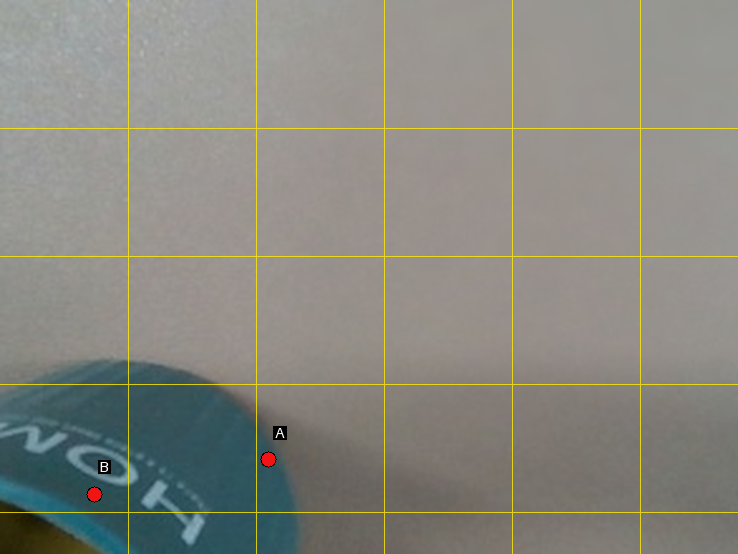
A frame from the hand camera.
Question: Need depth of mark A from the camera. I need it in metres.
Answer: about 0.203 m

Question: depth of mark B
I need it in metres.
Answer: about 0.126 m

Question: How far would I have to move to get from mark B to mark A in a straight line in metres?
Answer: about 0.079 m

